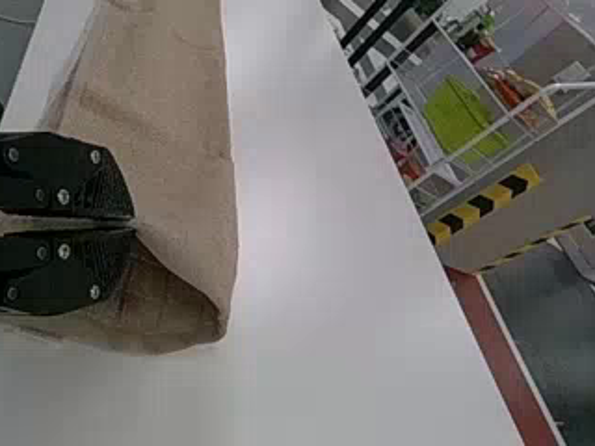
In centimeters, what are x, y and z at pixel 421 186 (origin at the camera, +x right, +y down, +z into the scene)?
(63.0, -18.7, 212.2)

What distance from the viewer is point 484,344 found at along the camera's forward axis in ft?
8.360

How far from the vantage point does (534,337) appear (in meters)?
3.212

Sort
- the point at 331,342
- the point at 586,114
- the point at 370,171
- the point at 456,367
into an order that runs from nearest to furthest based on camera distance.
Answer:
1. the point at 331,342
2. the point at 456,367
3. the point at 370,171
4. the point at 586,114

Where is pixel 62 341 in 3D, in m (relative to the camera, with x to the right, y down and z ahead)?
(-0.142, 0.071, 0.233)

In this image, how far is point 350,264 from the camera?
0.485m

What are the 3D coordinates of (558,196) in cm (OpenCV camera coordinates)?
(143.7, -14.9, 231.7)

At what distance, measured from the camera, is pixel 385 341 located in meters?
0.447

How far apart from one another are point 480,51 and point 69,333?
209.7cm

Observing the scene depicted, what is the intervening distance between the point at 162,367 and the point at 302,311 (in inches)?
6.10

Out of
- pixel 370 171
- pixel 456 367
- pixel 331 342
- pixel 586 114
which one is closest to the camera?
pixel 331 342

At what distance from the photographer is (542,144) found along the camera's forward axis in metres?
2.091

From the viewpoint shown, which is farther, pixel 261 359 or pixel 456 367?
pixel 456 367

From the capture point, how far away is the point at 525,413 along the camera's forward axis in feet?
7.875

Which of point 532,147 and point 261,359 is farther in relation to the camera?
point 532,147

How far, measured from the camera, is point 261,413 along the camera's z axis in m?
0.293

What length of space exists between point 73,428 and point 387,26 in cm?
269.8

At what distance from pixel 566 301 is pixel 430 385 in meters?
4.915

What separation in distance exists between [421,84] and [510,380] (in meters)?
1.826

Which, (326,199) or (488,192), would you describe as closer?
(326,199)

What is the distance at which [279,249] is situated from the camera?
41.4 centimetres

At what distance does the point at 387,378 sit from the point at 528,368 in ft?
9.617

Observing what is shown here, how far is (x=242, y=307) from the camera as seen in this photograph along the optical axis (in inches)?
13.25
